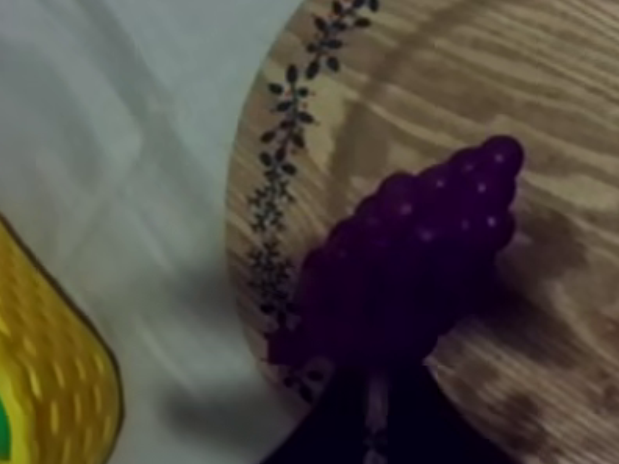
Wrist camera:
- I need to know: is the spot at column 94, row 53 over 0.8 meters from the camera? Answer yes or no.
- No.
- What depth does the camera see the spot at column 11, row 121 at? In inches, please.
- 14.9 inches.
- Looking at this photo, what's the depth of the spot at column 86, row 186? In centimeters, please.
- 36.1 centimeters.
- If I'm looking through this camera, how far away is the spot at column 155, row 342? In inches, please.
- 13.8 inches.
